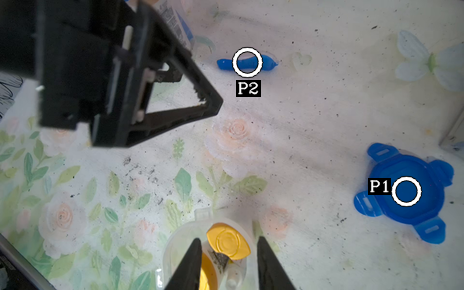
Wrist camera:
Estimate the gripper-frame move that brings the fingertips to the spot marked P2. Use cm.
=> right by 3.3 centimetres, up by 9.0 centimetres, forward by 26.0 centimetres
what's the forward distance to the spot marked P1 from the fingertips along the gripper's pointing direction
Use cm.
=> 11.4 centimetres
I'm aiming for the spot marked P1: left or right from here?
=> right
